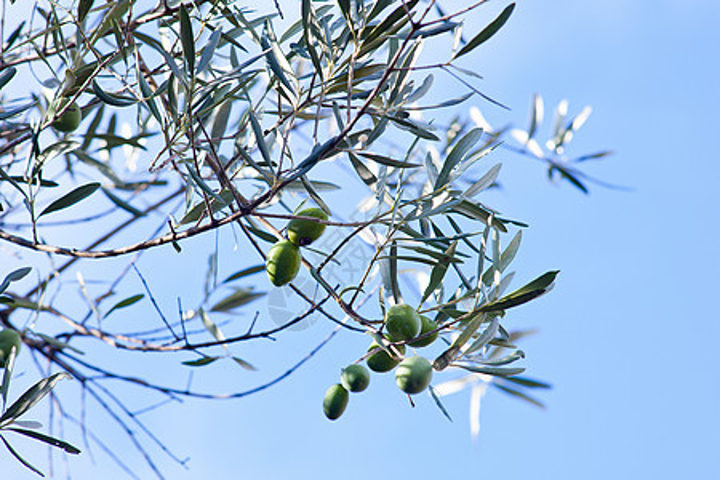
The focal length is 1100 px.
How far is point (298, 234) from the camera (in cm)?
57.7
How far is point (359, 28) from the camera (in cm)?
53.8
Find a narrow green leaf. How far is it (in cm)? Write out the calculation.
Position in the image: (524, 293)
Edge pixels: (480, 311), (559, 272)
Size in the image = √((559 − 480)² + (311 − 272)²) = 88 px
Physical size ≈ 4.1 cm
Distance = focal length × physical size / size in the image = 1100 × 4.1 / 88 = 51.2 cm
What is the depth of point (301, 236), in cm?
57.7
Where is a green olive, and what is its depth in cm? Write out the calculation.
Position in the image: (284, 263)
Edge pixels: (277, 285), (287, 240)
Size in the image = √((287 − 277)² + (285 − 240)²) = 46 px
Physical size ≈ 2.4 cm
Distance = focal length × physical size / size in the image = 1100 × 2.4 / 46 = 57.4 cm
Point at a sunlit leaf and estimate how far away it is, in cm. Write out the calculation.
Position in the image: (71, 197)
Edge pixels: (39, 215), (100, 184)
Size in the image = √((100 − 39)² + (215 − 184)²) = 68 px
Physical size ≈ 3.8 cm
Distance = focal length × physical size / size in the image = 1100 × 3.8 / 68 = 61.5 cm
